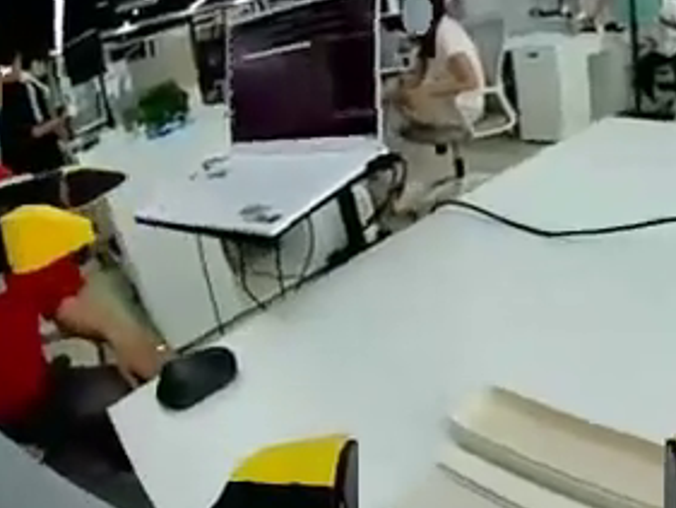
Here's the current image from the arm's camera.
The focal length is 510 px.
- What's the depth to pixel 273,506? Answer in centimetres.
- 8.8 centimetres
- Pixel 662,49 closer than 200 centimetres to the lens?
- nope
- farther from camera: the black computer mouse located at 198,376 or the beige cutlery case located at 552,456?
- the black computer mouse
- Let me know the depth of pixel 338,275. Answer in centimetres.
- 68.4 centimetres
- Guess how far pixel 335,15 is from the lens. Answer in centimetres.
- 72.9 centimetres
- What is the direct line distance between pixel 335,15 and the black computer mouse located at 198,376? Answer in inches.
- 21.6 inches
